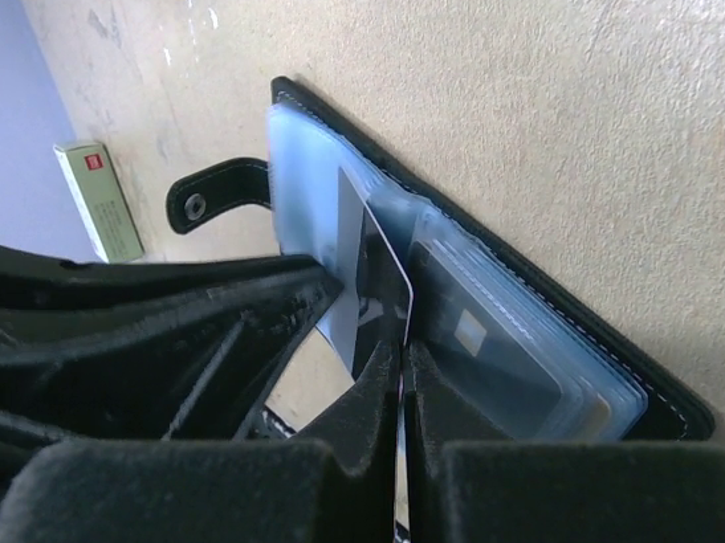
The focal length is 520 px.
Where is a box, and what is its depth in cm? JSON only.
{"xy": [84, 160], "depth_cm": 45.8}
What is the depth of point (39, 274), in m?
0.151
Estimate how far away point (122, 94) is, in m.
0.351
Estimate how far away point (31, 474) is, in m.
0.034
